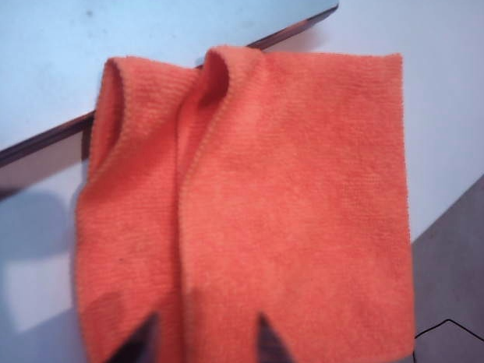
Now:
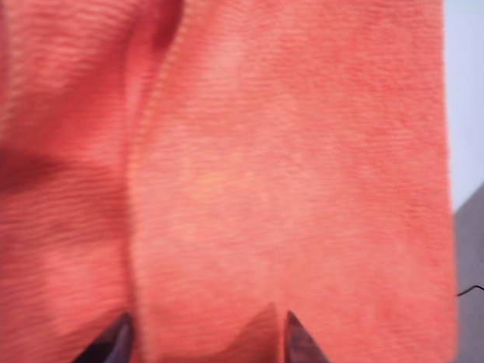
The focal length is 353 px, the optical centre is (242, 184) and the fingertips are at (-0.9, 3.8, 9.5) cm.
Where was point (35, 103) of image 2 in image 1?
[132, 144]
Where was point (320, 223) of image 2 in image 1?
[312, 239]
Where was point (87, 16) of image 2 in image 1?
[167, 90]
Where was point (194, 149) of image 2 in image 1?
[224, 179]
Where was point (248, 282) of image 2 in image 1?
[259, 278]
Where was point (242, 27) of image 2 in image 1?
[259, 96]
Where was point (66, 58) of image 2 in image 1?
[152, 116]
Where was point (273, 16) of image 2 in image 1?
[282, 90]
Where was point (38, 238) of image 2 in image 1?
[114, 236]
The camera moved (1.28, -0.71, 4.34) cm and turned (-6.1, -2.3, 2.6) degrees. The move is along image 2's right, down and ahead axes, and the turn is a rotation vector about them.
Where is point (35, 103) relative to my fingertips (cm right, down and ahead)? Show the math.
Match in image 1: (132, 144)
Lens distortion: small
Corrected for the turn = (132, 144) rotated by (6.1, 2.3, -2.6) degrees = (143, 111)
Shift in x = 143 - 35 = 108 px
Pixels from centre = 143 - 242 = -99 px
Depth = (focal length * move right - pixels from centre * move ahead) / shift = (353 * 1.28 - (-99) * 4.34) / 108 = (451.84 - (-429.66)) / 108 = 881.5 / 108 = 8.2 cm
Right of the camera = (x - centre x) * depth / focal length = (35 - 242) * 8.2 / 353 = -4.8 cm
Down from the camera = (y - centre y) * depth / focal length = (103 - 184) * 8.2 / 353 = -1.9 cm
Offset = (right, down, depth) - fingertips = (-4.8, -1.9, 8.2) - (-0.9, 3.8, 9.5) = (-3.9, -5.7, -1.3) cm
Between the fingers? no
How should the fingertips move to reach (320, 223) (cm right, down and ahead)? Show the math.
Match in image 1: (312, 239)
Lens distortion: small
Corrected for the turn = (312, 239) rotated by (6.1, 2.3, -2.6) degrees = (328, 198)
Shift in y = 198 - 223 = -25 px
Pixels from centre = 198 - 184 = 14 px
Depth = (focal length * move down - pixels from centre * move ahead) / shift = (353 * (-0.71) - 14 * 4.34) / (-25) = (-250.63 - 60.76) / (-25) = -311.39 / (-25) = 12.5 cm
Right of the camera = (x - centre x) * depth / focal length = (320 - 242) * 12.5 / 353 = 2.8 cm
Down from the camera = (y - centre y) * depth / focal length = (223 - 184) * 12.5 / 353 = 1.4 cm
Offset = (right, down, depth) - fingertips = (2.8, 1.4, 12.5) - (-0.9, 3.8, 9.5) = (3.7, -2.4, 3.0) cm
Between the fingers? no
